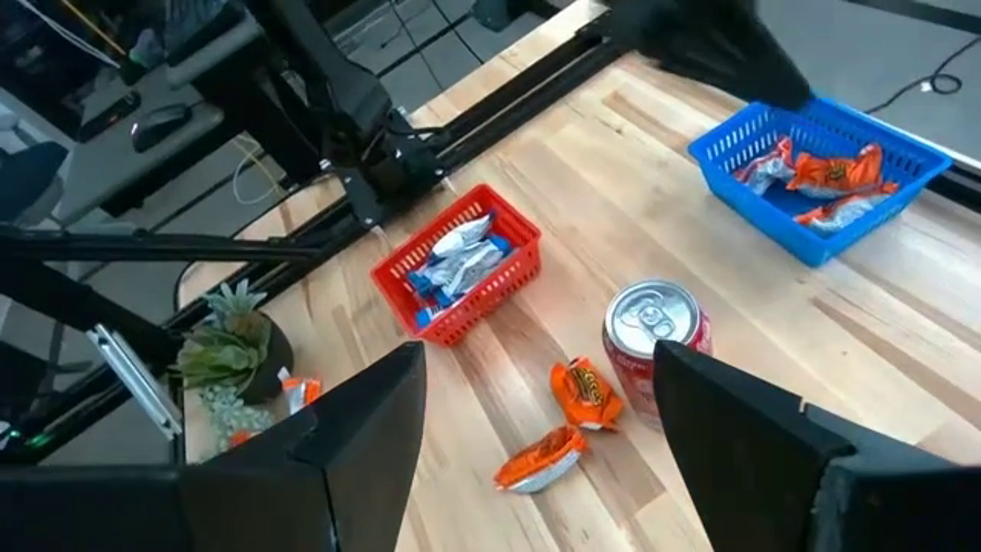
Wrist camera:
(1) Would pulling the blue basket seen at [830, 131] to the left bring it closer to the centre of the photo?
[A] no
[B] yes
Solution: [B]
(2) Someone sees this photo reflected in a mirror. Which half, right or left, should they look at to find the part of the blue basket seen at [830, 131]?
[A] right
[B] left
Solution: [B]
